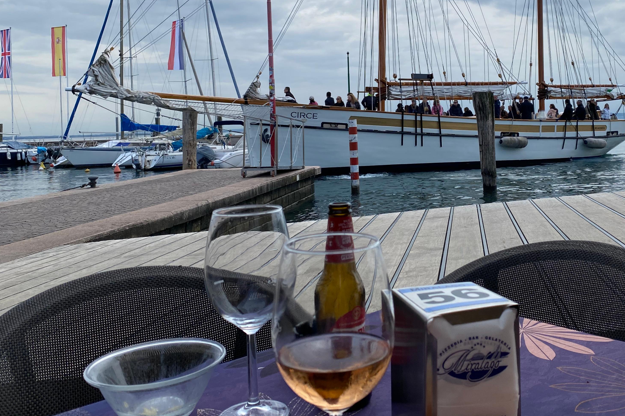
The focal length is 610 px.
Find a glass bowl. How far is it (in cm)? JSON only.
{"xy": [155, 379], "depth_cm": 59.6}
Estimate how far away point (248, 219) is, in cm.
58.5
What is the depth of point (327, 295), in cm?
52.7
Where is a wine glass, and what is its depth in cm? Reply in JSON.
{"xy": [246, 296], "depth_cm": 57.6}
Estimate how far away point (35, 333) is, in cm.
63.4
